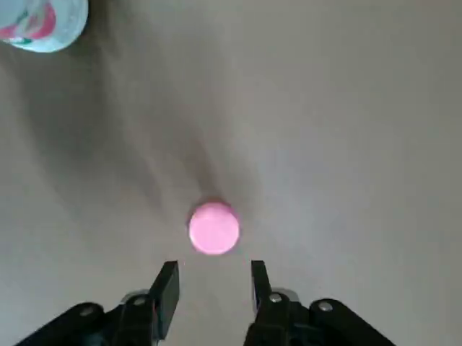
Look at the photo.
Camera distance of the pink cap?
~205 mm.
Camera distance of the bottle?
~159 mm.
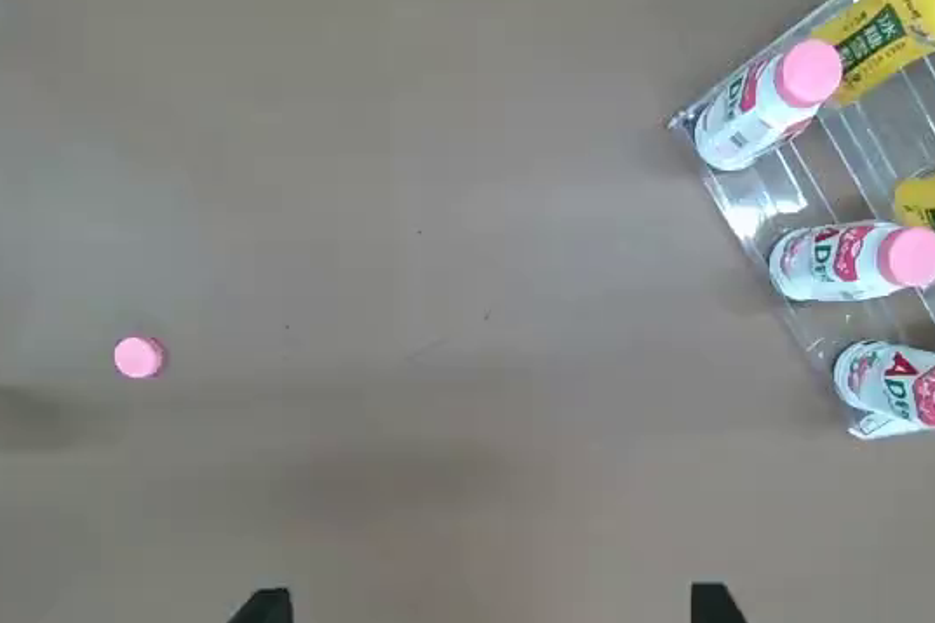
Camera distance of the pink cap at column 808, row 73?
~430 mm.
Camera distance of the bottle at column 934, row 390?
~489 mm.
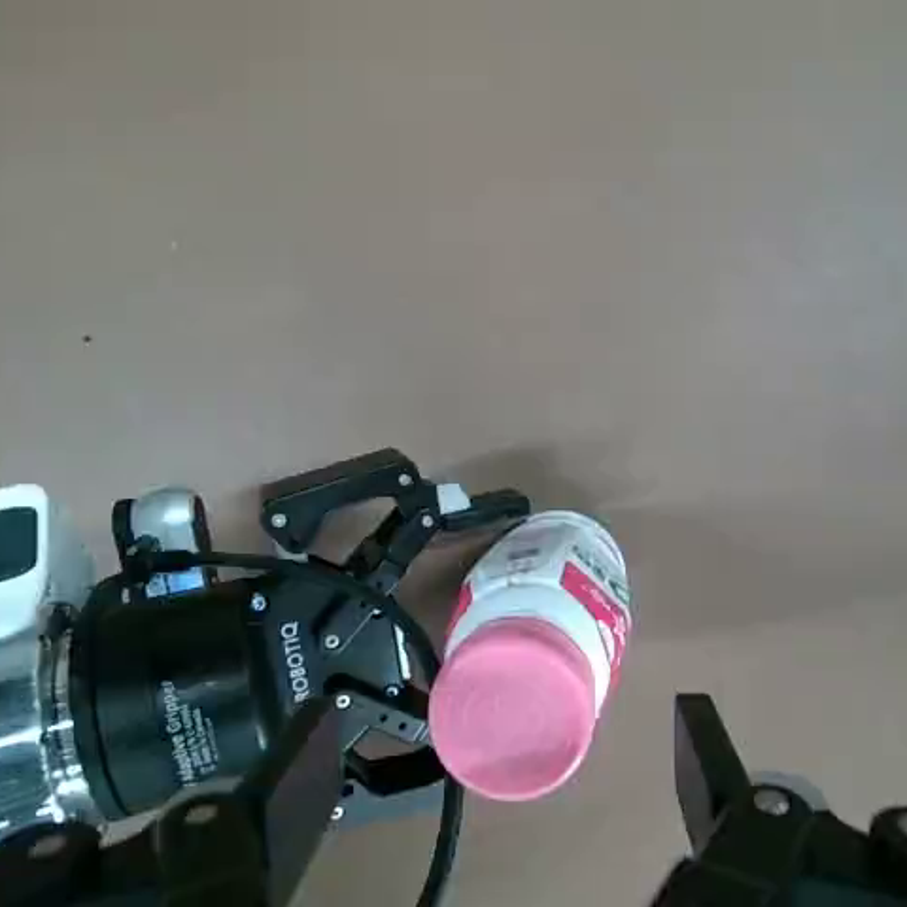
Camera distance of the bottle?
~180 mm.
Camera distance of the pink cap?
~168 mm.
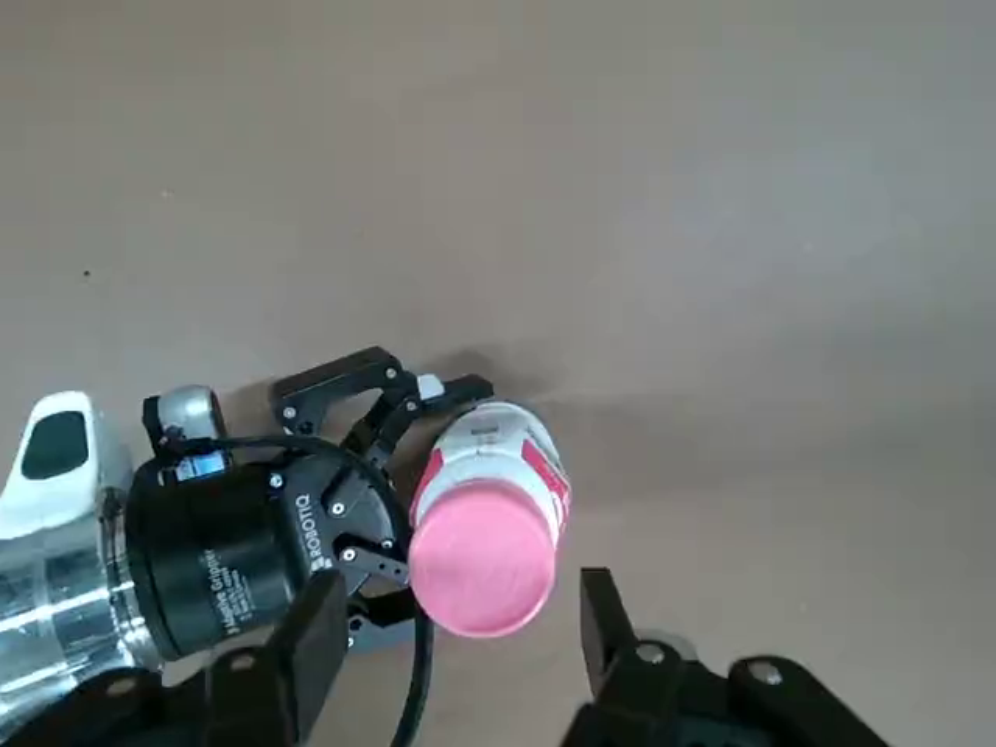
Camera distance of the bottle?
~162 mm.
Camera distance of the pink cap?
~159 mm.
